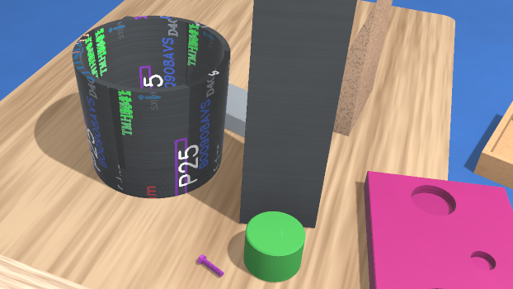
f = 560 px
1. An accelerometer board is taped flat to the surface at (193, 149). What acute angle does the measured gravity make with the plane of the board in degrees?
2
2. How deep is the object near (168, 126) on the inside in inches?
2.9
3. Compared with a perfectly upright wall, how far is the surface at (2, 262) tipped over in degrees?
90
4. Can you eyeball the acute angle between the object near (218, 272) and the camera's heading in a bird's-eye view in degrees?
53
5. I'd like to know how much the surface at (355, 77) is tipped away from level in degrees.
90
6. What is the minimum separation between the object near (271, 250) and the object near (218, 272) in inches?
0.5
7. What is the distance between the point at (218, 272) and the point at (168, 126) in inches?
3.2
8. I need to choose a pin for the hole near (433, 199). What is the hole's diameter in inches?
1.0
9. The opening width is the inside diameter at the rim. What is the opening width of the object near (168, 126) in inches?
3.2
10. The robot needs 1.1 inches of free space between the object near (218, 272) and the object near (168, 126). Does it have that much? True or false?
True
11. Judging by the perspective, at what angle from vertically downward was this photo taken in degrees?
52
